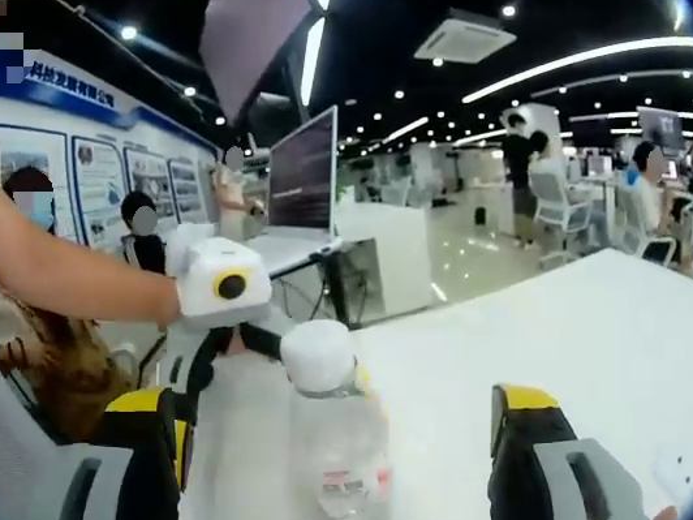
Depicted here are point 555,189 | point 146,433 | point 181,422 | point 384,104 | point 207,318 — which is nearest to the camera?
point 146,433

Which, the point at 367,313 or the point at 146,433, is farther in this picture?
the point at 367,313

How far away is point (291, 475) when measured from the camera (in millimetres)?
199

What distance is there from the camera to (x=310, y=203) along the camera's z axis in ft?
1.71

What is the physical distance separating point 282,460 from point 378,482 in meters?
0.14

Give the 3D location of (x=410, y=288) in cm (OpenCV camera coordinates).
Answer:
(46.6, 20.3, 194.8)

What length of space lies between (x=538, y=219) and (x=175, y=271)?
2.98m

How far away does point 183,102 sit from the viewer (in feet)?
9.63

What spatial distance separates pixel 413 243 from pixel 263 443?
1.74 m

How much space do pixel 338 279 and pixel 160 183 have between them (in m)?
2.91

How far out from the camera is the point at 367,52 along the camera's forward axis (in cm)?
278.7

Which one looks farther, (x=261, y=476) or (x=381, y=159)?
(x=381, y=159)

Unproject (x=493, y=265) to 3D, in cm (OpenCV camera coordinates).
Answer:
(164.2, 4.5, 278.6)

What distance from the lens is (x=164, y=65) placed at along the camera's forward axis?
1925 millimetres

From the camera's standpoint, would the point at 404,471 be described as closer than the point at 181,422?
No

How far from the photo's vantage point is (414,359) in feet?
1.17

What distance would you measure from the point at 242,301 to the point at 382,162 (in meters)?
5.17

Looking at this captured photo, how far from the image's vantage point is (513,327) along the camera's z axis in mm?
368

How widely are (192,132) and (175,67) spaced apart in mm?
1635

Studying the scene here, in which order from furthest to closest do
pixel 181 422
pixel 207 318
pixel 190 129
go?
1. pixel 190 129
2. pixel 207 318
3. pixel 181 422

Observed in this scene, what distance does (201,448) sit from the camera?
226 mm

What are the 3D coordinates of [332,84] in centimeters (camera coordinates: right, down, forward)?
(-16.8, -269.5, 360.9)

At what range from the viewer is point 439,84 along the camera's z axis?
3.81 m
